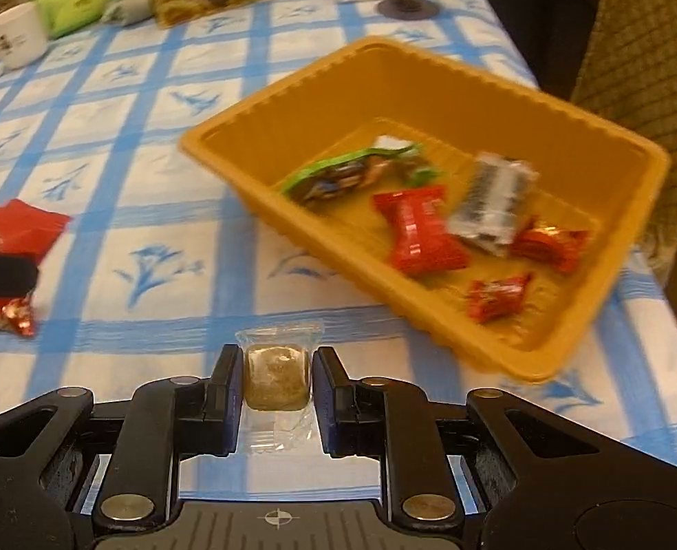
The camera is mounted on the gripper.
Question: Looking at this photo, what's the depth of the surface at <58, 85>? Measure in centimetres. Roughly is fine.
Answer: I'd say 56 centimetres.

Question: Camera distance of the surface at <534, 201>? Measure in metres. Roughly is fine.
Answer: 0.36 metres.

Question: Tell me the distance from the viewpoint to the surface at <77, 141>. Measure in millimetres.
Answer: Approximately 460 millimetres.

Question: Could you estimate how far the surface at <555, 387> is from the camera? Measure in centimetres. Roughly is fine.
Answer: 27 centimetres, roughly.

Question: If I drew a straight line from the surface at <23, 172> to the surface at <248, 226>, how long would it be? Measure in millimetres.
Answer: About 265 millimetres apart.

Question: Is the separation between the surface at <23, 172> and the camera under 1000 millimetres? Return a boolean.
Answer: true

